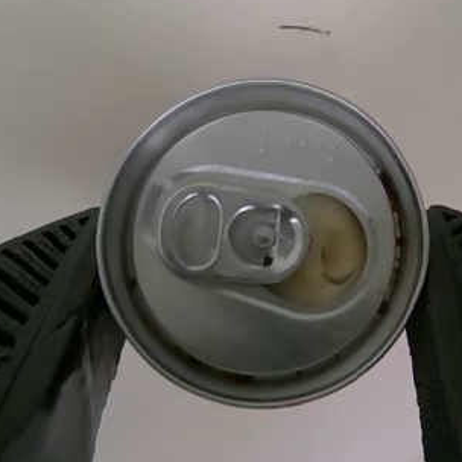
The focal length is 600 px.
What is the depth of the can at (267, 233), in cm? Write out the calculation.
Physical span ~ 5.9 cm
Endpoints: (193, 391), (333, 95)
Span in the image = sqrt((333 - 193)**2 + (391 - 95)**2) = 327 px
Depth = focal length * physical span / span in the image = 600 * 5.9 / 327 = 10.8 cm
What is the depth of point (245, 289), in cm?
10.6
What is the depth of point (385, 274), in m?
0.107
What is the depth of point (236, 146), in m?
0.111
